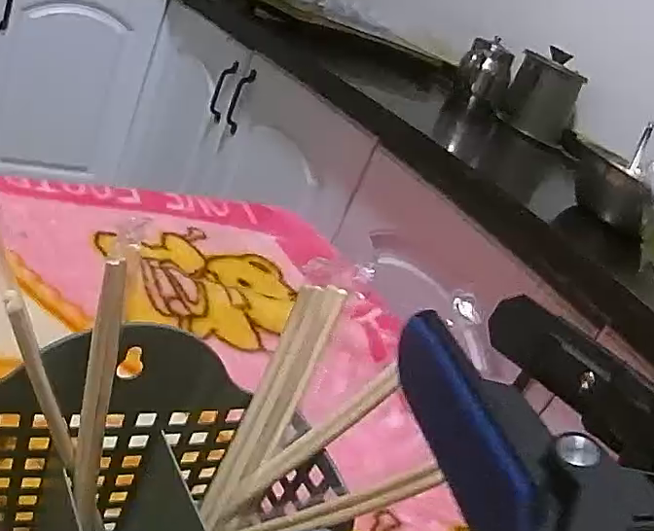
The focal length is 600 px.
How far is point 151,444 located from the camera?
25.8cm

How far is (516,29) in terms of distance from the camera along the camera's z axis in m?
1.226

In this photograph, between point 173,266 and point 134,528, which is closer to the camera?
point 134,528

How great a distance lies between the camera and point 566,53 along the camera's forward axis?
103.1 cm

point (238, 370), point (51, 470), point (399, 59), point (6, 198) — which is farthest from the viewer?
point (399, 59)

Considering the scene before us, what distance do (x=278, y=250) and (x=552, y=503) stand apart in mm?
612

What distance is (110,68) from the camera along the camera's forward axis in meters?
1.319

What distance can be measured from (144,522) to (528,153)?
788mm

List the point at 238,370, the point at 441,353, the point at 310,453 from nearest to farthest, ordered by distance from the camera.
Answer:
the point at 441,353, the point at 310,453, the point at 238,370

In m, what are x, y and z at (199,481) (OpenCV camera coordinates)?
(-0.060, 0.113, 0.291)

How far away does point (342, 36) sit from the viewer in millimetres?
1140

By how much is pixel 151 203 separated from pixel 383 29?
1001 mm

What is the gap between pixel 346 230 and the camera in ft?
2.705

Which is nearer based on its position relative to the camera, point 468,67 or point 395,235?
point 395,235

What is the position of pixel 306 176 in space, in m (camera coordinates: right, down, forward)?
(-0.031, -0.133, 0.898)

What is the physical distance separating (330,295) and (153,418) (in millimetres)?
98

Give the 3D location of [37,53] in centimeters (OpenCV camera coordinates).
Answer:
(-65.6, -48.5, 120.2)

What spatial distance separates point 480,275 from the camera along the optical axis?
649mm

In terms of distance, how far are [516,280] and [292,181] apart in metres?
0.432

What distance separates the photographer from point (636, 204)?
61.4 centimetres

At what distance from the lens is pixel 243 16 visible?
105.4cm

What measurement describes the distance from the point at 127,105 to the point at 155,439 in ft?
4.288

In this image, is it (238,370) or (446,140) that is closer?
(238,370)
